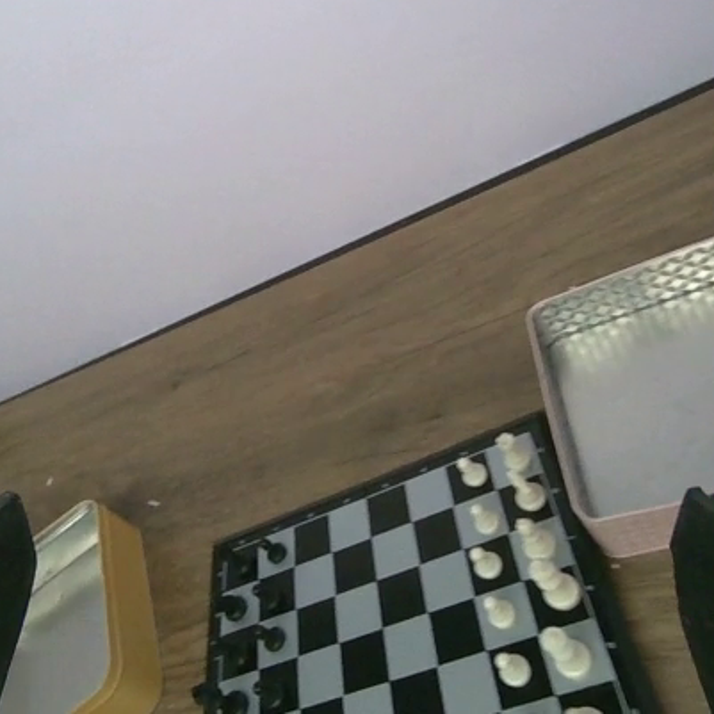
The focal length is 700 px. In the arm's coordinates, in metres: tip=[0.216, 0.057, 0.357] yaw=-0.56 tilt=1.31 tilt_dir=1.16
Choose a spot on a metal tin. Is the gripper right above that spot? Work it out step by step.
Metal tin: at (711, 367)
Going straight down, the gripper lands: below the picture
Gap right in the picture ≈ 0.078 m
Gap up in the picture ≈ 0.253 m
Picture right, in the arm's axes = (cos(yaw), sin(yaw)) = (cos(-0.56), sin(-0.56)) = (0.847, -0.531)
Picture up, in the arm's axes = (-sin(yaw), cos(yaw)) = (0.531, 0.847)
Move = gap right × picture right + gap up × picture up = 0.078 × (0.847, -0.531) + 0.253 × (0.531, 0.847) = (0.200, 0.173) m
New position = tip + move = (0.216, 0.057) + (0.200, 0.173) = (0.416, 0.230) m
Distance to move = √(0.200² + 0.173²) = 0.264 m
Lined up (within 0.02 m)? 0.264 ≥ 0.02, so no
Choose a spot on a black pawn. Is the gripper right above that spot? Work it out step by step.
Black pawn: at (273, 638)
Going straight down, the gripper lands: below the picture
Gap right in the picture ≈ -0.243 m
Gap up in the picture ≈ 0.138 m
Picture right, in the arm's axes = (cos(yaw), sin(yaw)) = (cos(-0.56), sin(-0.56)) = (0.847, -0.531)
Picture up, in the arm's axes = (-sin(yaw), cos(yaw)) = (0.531, 0.847)
Move = gap right × picture right + gap up × picture up = -0.243 × (0.847, -0.531) + 0.138 × (0.531, 0.847) = (-0.133, 0.246) m
New position = tip + move = (0.216, 0.057) + (-0.133, 0.246) = (0.083, 0.303) m
Distance to move = √((-0.133)² + 0.246²) = 0.280 m
Lined up (within 0.02 m)? 0.280 ≥ 0.02, so no
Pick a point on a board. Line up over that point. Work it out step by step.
Board: at (371, 599)
Going straight down, the gripper lands: below the picture
Gap right in the picture ≈ -0.172 m
Gap up in the picture ≈ 0.153 m
Picture right, in the arm's axes = (cos(yaw), sin(yaw)) = (cos(-0.56), sin(-0.56)) = (0.847, -0.531)
Picture up, in the arm's axes = (-sin(yaw), cos(yaw)) = (0.531, 0.847)
Move = gap right × picture right + gap up × picture up = -0.172 × (0.847, -0.531) + 0.153 × (0.531, 0.847) = (-0.064, 0.221) m
New position = tip + move = (0.216, 0.057) + (-0.064, 0.221) = (0.152, 0.278) m
Distance to move = √((-0.064)² + 0.221²) = 0.230 m
Already lined up (within 0.02 m)? 0.230 ≥ 0.02, so no
